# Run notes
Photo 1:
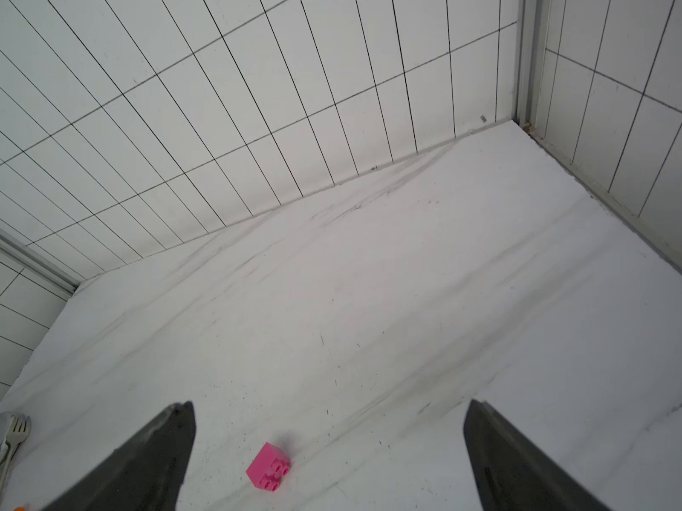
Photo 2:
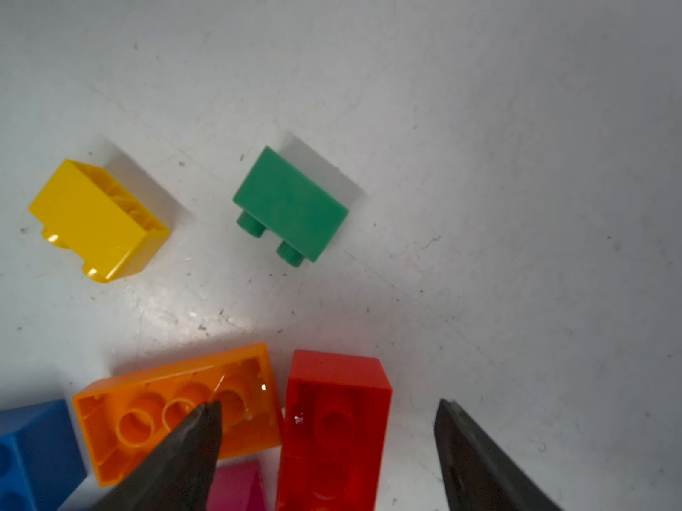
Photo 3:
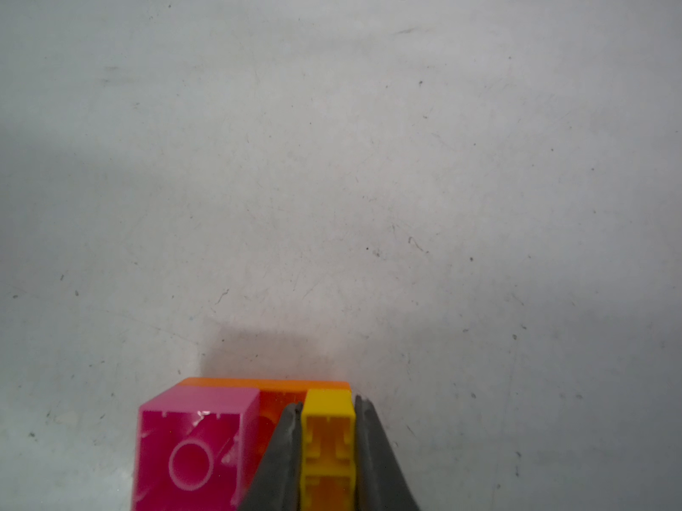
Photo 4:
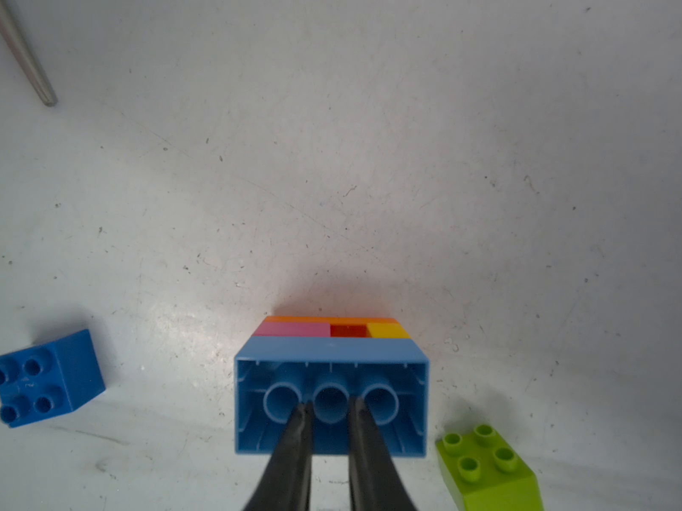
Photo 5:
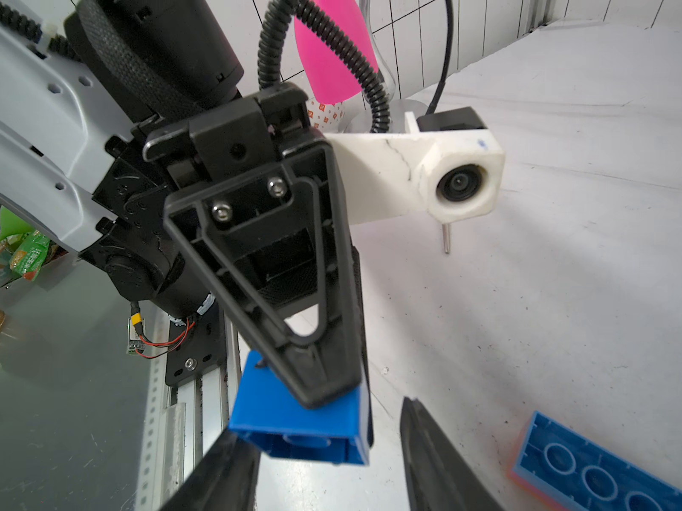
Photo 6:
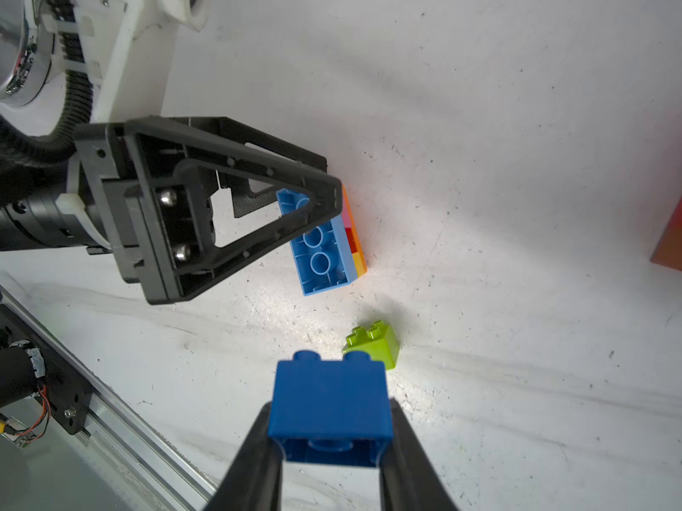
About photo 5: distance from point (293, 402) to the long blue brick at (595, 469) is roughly 17.6 cm
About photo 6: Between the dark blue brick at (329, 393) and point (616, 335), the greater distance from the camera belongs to point (616, 335).
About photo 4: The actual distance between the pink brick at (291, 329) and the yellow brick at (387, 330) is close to 4.2 cm.
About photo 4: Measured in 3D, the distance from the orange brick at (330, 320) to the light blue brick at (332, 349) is 3.2 cm.
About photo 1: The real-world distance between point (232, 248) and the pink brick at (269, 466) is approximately 41.4 cm.
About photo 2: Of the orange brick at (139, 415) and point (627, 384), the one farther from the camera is point (627, 384).
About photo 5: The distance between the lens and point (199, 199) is 9.5 cm.
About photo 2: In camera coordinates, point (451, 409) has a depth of 9.5 cm.
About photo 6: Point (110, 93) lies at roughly 12.0 cm from the camera.
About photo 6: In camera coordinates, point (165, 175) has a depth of 10.5 cm.
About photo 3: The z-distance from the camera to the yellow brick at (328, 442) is 7.4 cm.
